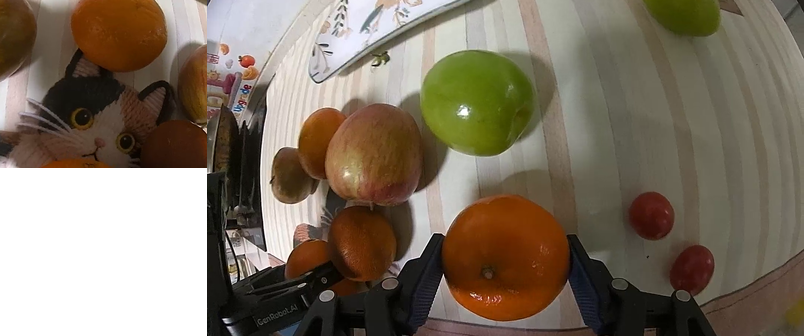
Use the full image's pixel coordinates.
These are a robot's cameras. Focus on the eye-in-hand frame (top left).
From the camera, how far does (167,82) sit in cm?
15.0

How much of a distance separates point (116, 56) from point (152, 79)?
0.181 ft

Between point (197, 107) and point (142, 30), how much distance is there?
6.1 cm

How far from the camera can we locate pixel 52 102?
12.6cm

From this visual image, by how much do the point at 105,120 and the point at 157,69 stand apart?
0.063 metres

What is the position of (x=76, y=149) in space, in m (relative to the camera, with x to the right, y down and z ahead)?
(-0.019, 0.047, 0.124)

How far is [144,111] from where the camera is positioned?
14.1 centimetres

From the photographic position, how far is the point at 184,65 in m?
0.129

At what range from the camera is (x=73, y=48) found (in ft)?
0.448

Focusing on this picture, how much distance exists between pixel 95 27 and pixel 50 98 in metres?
0.062

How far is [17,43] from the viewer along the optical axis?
3.48 inches

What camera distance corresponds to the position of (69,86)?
13.1 cm

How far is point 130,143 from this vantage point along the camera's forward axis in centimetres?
13.4

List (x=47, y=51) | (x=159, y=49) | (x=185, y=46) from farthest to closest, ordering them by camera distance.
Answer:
(x=185, y=46) > (x=47, y=51) > (x=159, y=49)

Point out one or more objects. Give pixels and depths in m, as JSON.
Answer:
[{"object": "knitted cat mat", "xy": [0, 163], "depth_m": 0.109}, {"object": "dark orange", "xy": [177, 159], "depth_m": 0.095}]

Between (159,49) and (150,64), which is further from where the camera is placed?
(150,64)

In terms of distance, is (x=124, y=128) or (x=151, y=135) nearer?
(x=151, y=135)

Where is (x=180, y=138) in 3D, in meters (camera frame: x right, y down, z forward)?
(0.049, 0.030, 0.101)
